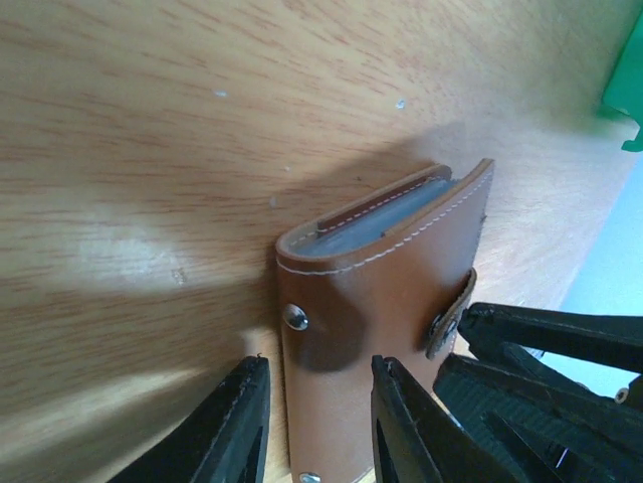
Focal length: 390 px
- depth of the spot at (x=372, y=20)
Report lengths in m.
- Approx. 0.081 meters
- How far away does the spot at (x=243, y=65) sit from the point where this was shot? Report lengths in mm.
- Approx. 64 millimeters
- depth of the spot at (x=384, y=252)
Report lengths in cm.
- Approx. 8.5 centimeters
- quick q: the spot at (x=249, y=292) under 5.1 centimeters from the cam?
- No
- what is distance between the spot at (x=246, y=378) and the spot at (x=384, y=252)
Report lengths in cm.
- Approx. 3.9 centimeters
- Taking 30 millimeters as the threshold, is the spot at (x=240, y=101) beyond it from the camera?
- Yes
